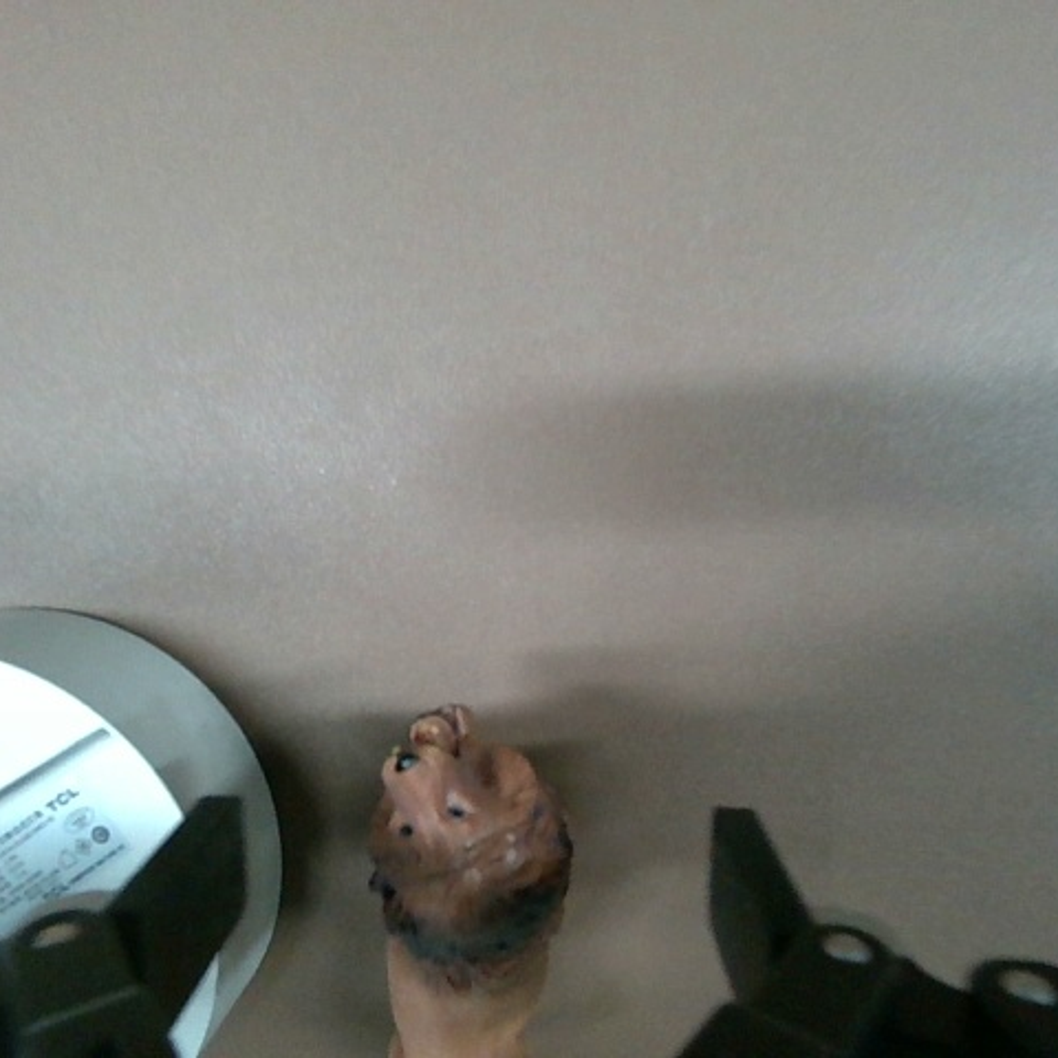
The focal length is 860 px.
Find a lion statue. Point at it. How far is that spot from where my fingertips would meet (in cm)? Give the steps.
Where the fingertips would meet: at (477, 861), depth ≈ 16.4 cm
Lion statue: at (466, 871), depth ≈ 12.8 cm
Ahead = object depth - fingertip depth = 12.8 - 16.4 = -3.6 cm
Right of the fingertips ≈ 0.1 cm
Down from the fingertips ≈ -1.2 cm
Straight-line distance = √(ahead² + right² + down²) = √((-3.6)² + 0.1² + (-1.2)²) = 3.8 cm
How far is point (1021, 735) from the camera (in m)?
0.190
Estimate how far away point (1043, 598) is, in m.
0.186
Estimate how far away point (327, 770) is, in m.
0.199
